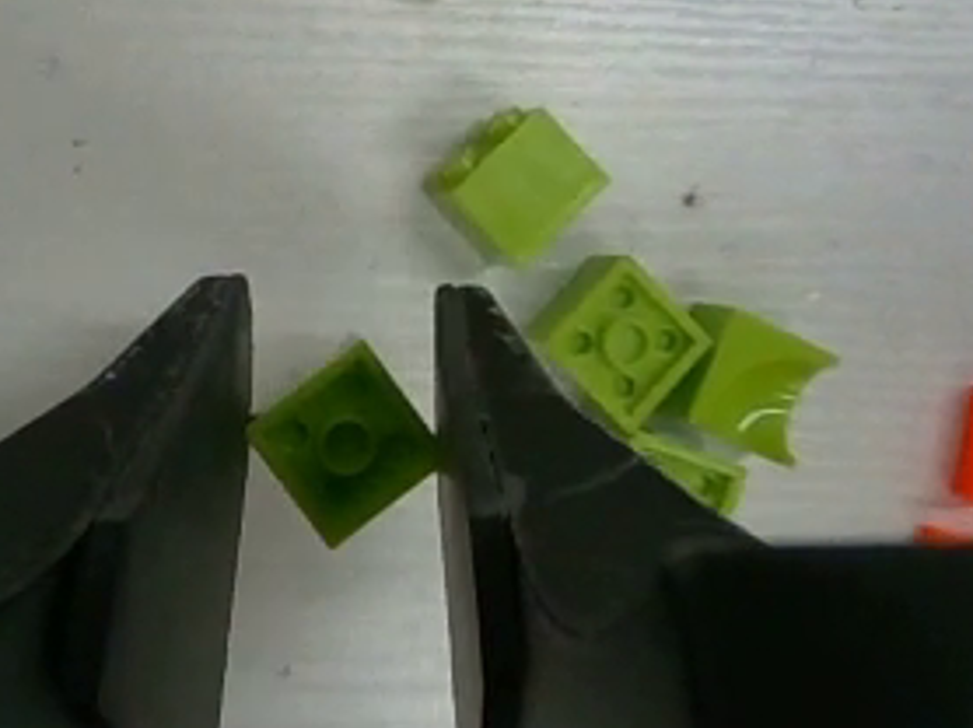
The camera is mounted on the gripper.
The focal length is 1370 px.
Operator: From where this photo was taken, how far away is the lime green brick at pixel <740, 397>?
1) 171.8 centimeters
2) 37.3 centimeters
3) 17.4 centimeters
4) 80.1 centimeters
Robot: 3
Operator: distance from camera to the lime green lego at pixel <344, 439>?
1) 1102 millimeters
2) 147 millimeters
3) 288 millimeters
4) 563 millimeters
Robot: 2
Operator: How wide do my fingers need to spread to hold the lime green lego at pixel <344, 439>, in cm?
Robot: 1.6 centimeters
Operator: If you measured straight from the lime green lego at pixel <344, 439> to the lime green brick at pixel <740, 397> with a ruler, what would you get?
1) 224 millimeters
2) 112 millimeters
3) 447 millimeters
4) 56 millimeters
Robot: 4
